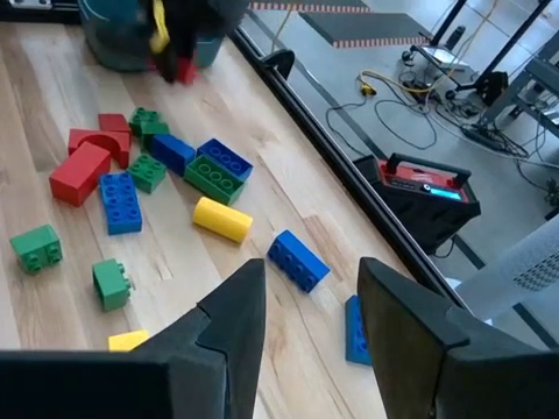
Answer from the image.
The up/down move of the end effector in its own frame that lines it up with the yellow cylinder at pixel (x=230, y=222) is 9.6 cm down.
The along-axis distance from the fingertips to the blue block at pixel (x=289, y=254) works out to 25.9 cm.
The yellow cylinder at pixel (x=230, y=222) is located 29.7 cm from the end effector's fingertips.
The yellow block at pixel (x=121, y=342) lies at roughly 28.9 cm from the camera.
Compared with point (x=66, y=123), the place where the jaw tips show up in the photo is lower.
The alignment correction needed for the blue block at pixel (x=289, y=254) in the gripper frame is 0.6 cm right and 12.5 cm down.
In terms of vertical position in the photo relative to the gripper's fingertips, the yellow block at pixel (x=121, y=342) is further down.
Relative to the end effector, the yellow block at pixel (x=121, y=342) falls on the left.
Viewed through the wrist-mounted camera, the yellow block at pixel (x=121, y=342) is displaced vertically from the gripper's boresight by 14.0 cm down.
